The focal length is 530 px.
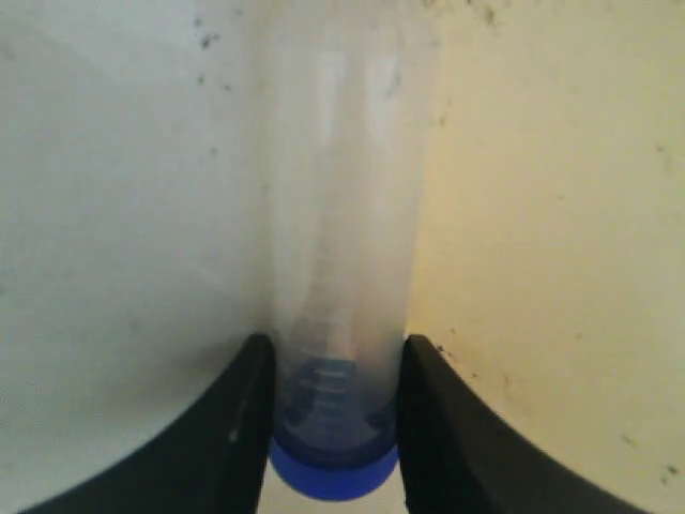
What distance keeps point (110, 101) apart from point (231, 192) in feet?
0.086

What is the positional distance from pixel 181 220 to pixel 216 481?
50 mm

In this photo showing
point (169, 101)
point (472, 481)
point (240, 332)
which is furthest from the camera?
point (240, 332)

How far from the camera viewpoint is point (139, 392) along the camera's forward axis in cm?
11.2

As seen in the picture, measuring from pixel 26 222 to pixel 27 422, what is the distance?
0.043 meters

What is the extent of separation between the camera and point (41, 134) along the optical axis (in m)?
0.084

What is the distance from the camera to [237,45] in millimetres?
92

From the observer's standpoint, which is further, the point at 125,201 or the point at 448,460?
the point at 125,201

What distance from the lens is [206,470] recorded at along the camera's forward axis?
0.068 m

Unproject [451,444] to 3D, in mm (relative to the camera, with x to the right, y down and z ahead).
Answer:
(16, 31, 77)

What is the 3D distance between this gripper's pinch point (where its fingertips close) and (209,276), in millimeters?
37

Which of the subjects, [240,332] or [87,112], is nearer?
[87,112]

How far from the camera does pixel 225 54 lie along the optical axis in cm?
9.1

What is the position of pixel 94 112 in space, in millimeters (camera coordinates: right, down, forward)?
(-40, -20, 86)

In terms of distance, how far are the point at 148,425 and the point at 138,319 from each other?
28 millimetres

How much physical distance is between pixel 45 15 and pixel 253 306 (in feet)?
0.214

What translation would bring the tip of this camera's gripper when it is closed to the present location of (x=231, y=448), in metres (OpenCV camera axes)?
(-0.015, -0.002, -0.047)

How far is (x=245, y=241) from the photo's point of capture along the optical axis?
108 millimetres

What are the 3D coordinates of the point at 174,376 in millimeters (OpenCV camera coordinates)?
(-36, 31, 114)

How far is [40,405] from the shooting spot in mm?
104

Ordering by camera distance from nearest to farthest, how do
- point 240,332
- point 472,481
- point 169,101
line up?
point 472,481 → point 169,101 → point 240,332

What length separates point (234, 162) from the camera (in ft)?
0.328

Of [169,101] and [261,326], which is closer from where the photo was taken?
[169,101]

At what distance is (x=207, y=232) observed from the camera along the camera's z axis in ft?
0.340

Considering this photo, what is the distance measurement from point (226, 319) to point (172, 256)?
2.0cm
